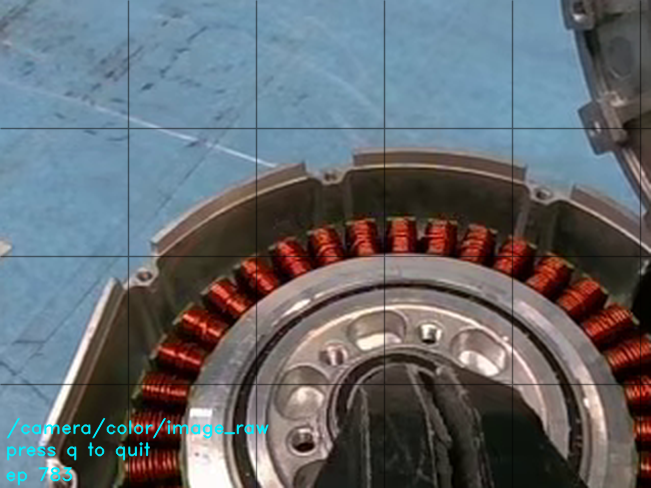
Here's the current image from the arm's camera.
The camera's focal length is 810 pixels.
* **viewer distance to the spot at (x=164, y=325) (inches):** 5
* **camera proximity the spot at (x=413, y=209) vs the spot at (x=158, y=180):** spot at (x=413, y=209)
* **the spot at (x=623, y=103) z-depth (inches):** 5
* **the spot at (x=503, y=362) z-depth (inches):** 4
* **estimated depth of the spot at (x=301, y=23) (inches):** 9
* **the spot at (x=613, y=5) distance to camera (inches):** 4
